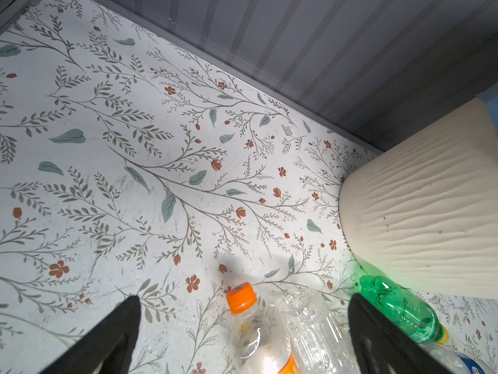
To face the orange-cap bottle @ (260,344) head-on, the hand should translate 2.0 cm right and 15.4 cm down.
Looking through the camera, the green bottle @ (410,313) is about 29.1 cm away.
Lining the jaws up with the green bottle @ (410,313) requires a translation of 23.4 cm right and 19.0 cm down.
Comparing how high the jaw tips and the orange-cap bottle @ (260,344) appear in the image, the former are higher.
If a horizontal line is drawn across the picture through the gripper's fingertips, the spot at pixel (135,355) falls below it.
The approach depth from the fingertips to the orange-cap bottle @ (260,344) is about 6.9 cm.
